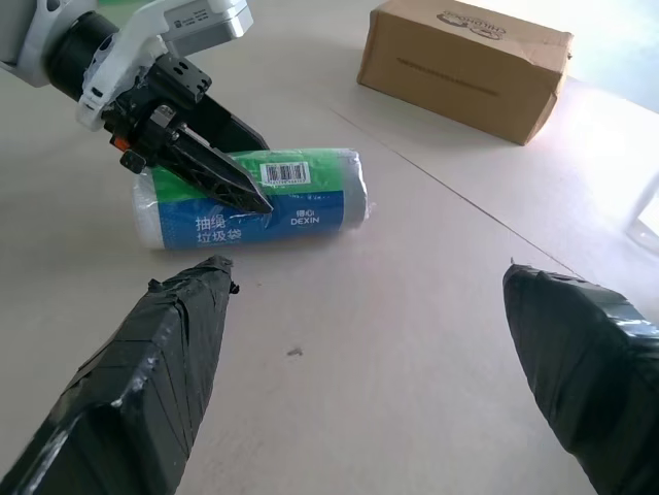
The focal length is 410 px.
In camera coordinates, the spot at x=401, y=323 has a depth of 0.254 m.
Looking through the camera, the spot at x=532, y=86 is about 0.386 m away.
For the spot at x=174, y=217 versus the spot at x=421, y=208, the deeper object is the spot at x=421, y=208.
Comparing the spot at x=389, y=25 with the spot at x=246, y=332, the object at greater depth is the spot at x=389, y=25.
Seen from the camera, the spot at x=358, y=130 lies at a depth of 0.400 m.
